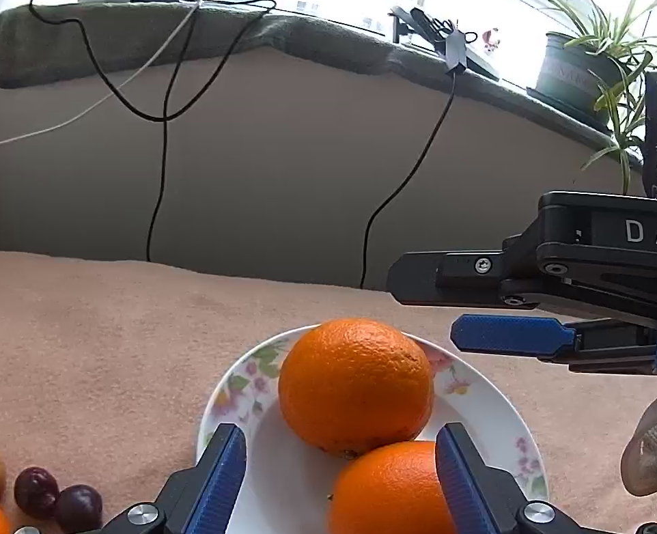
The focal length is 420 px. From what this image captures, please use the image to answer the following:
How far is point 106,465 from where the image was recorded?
166 millimetres

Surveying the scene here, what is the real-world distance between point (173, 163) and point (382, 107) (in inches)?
8.37

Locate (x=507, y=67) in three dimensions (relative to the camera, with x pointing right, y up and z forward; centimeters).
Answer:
(52.6, 62.1, 108.3)

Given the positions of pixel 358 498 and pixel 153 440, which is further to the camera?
pixel 153 440

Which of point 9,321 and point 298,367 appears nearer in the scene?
point 298,367

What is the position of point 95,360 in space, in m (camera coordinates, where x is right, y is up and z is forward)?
(-0.138, -0.051, 0.215)

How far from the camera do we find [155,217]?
1.366 feet

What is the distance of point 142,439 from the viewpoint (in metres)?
0.184

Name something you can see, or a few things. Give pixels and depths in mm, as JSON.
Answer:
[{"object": "flowered plate", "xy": [239, 388], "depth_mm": 195}]

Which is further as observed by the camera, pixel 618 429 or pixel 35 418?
pixel 618 429

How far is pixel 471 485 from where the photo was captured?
7.9 cm

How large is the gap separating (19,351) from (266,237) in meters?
0.287

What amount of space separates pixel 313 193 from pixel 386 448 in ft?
1.043

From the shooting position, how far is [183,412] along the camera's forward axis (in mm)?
204

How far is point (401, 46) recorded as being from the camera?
0.378 m

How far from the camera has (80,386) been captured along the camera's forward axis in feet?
0.648

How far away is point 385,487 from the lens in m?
0.134

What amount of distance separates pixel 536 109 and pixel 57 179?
1.758 ft
